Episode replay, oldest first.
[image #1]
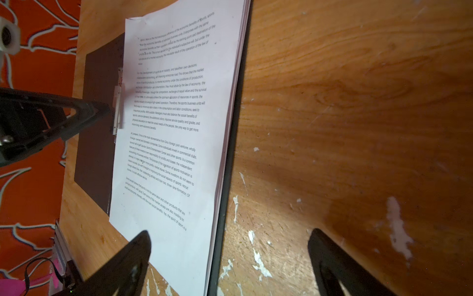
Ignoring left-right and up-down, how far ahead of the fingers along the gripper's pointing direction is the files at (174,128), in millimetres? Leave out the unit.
119
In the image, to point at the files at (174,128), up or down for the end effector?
up
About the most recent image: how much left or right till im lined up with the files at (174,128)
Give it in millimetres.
64 to the left
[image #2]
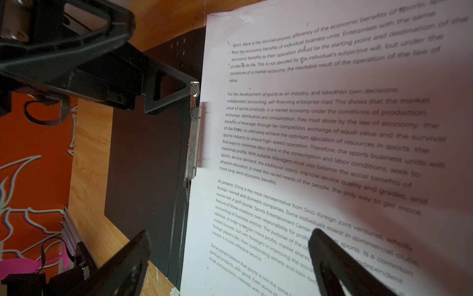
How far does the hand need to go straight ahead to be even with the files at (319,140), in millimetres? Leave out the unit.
49
